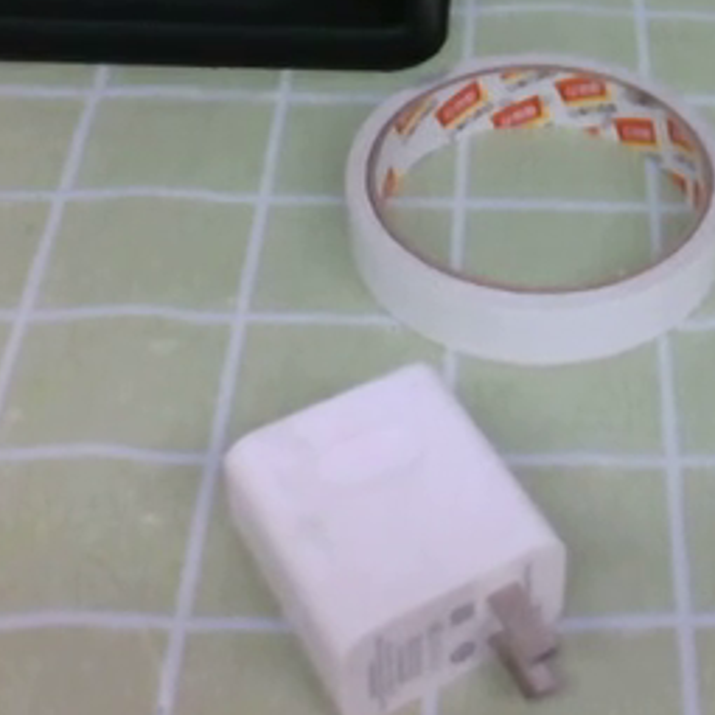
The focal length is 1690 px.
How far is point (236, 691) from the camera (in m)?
0.341
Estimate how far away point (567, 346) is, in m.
0.408
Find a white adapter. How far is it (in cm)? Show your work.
Location: (410, 559)
Opposite edges: (325, 401), (470, 667)
Apparent size = sqrt((470 - 325)^2 + (667 - 401)^2) = 303 px
Physical size: about 6.2 cm
Distance from the camera = focal length * physical size / apparent size = 1690 * 6.2 / 303 = 34.6 cm
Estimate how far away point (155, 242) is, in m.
0.435
